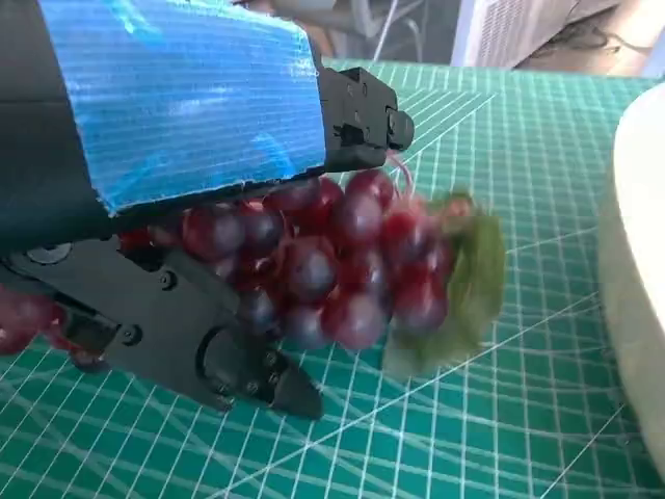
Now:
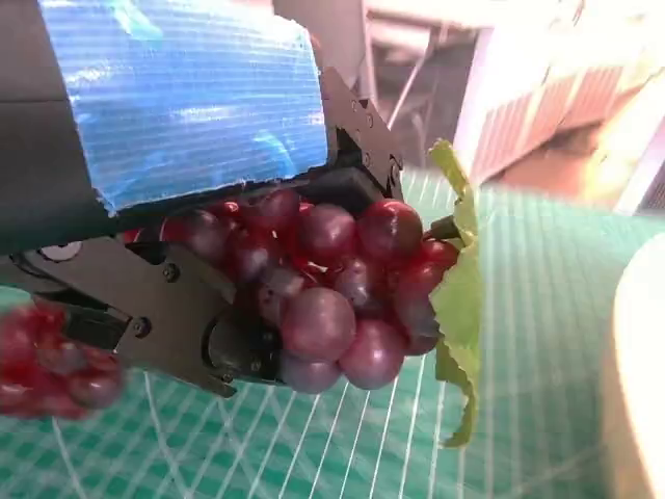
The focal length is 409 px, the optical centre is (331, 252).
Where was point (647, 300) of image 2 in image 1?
[649, 139]
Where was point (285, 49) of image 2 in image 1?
moved
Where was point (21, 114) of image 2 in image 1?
on the gripper
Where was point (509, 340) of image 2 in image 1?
[510, 204]
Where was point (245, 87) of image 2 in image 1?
moved
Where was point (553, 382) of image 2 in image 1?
[554, 237]
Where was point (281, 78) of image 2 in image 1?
moved
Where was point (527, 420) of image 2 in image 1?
[528, 272]
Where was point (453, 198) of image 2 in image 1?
[450, 79]
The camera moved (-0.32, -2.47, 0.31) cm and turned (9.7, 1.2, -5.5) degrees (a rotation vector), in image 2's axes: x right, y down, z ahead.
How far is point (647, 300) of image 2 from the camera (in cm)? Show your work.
Match in image 1: (649, 139)
Lens distortion: small
Corrected for the turn = (649, 139) rotated by (-9.7, -1.2, 5.5) degrees = (633, 241)
Shift in y = 241 − 300 = -59 px
Pixels from centre = 241 − 252 = -11 px
Depth = (focal length × move down − pixels from centre × move ahead) ÷ shift = (409 × (-2.47) − (-11) × 0.31) ÷ (-59) = (-1010.23 − (-3.41)) ÷ (-59) = -1006.82 ÷ (-59) = 17.1 cm
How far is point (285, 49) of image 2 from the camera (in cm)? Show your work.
Match in image 1: it moved, so can't triangulate
Depth by eye ≈ 7.5 cm
